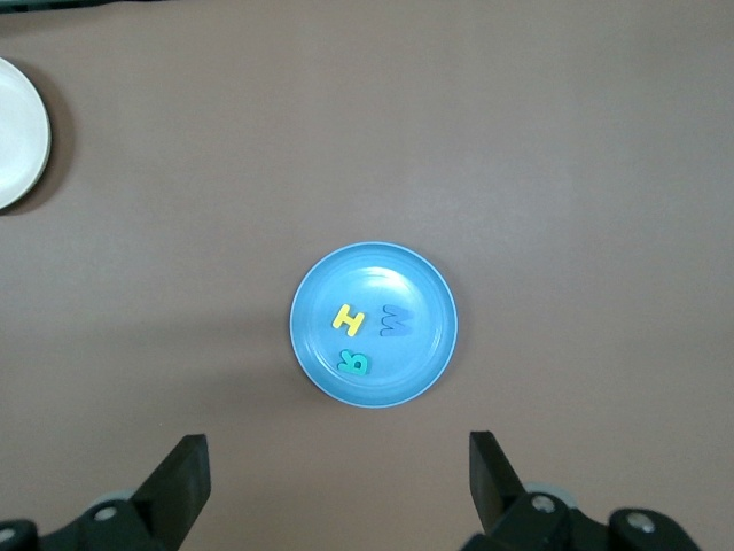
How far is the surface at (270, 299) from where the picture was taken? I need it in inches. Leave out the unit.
21.7
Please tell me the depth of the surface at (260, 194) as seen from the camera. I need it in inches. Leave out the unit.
21.6
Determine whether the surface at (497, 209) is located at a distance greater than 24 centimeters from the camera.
Yes
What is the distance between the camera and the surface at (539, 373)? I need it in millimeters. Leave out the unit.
542
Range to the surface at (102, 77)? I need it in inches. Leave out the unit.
21.6
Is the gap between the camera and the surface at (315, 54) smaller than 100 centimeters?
Yes
